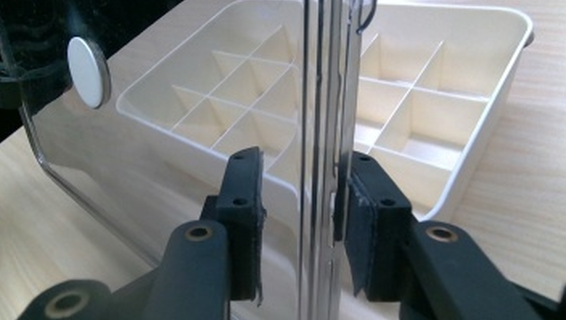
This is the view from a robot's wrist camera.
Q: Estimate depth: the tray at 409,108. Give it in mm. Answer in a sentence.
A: From where the picture was taken, the tray at 409,108 is about 272 mm away.
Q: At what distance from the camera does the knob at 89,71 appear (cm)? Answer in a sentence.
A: The depth of the knob at 89,71 is 20 cm.
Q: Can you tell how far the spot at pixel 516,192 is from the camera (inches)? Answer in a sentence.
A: Seen from the camera, the spot at pixel 516,192 lies at a depth of 10 in.
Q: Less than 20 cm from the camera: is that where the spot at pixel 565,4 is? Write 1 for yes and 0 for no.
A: 0
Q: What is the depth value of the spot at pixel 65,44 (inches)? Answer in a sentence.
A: The estimated depth of the spot at pixel 65,44 from the camera is 8 in.
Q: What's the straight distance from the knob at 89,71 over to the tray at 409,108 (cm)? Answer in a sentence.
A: As the crow flies, the knob at 89,71 to the tray at 409,108 is 22 cm.
